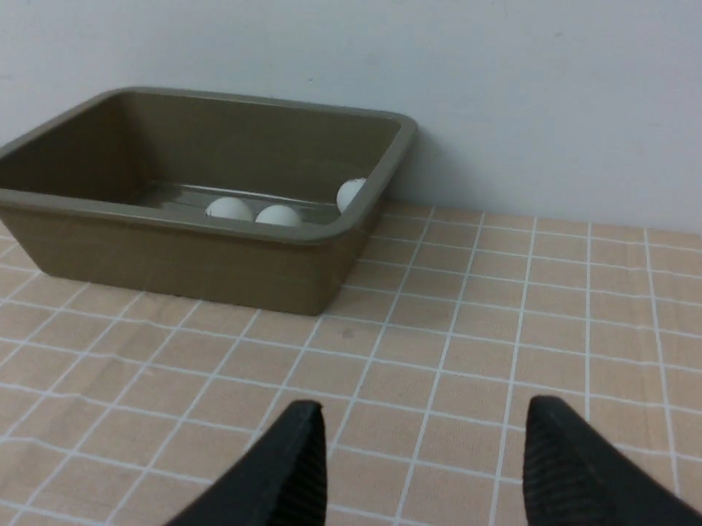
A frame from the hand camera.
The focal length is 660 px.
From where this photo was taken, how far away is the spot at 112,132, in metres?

Estimated at 0.643 m.

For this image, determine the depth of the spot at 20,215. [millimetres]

494 mm, roughly.

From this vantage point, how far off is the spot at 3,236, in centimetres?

60.8 cm or so.

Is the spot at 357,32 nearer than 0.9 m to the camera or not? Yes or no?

yes

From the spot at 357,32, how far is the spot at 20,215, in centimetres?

Roughly 29.8 cm.

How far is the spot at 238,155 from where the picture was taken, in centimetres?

Close to 64.1 cm.

